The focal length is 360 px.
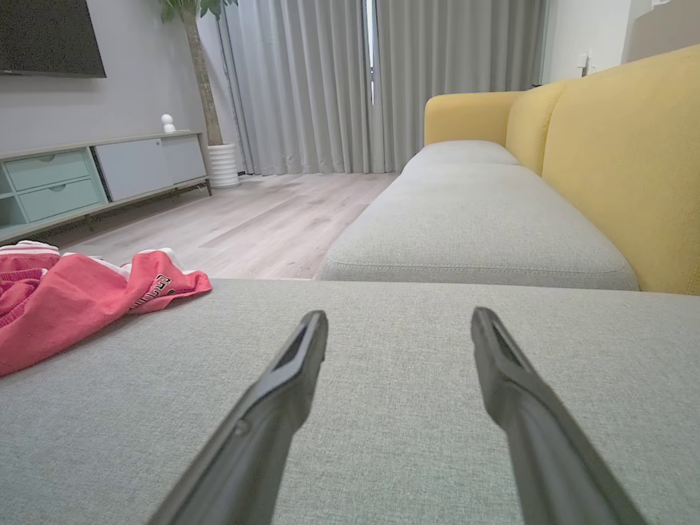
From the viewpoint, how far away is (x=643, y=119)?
60.6 centimetres

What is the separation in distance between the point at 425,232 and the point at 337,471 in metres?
0.521

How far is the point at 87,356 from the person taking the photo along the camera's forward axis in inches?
13.43

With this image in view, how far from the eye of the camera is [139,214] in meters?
2.689

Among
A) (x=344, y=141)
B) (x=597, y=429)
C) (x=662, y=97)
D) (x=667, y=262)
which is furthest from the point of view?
(x=344, y=141)

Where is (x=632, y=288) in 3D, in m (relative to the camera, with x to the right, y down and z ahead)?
(0.454, 0.040, 0.523)

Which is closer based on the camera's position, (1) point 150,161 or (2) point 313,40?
(1) point 150,161

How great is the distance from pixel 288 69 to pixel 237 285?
3.711 meters

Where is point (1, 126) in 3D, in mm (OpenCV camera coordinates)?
(-1819, -710, 2067)

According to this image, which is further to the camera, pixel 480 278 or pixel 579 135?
pixel 579 135

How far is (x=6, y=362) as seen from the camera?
322mm

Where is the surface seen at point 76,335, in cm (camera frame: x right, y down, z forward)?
(-25.4, 6.8, 35.5)

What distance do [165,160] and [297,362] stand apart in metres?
2.932

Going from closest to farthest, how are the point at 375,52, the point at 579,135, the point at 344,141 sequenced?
the point at 579,135 → the point at 375,52 → the point at 344,141

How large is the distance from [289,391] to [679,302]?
471mm

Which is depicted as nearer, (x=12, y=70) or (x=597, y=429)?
(x=597, y=429)

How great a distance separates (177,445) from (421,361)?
0.579ft

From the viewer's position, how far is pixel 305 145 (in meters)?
3.871

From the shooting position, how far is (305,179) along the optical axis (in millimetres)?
3603

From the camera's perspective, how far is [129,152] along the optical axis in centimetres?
237.2

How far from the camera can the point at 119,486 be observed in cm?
21.1

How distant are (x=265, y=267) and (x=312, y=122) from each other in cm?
263.5

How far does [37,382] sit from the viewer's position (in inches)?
12.36
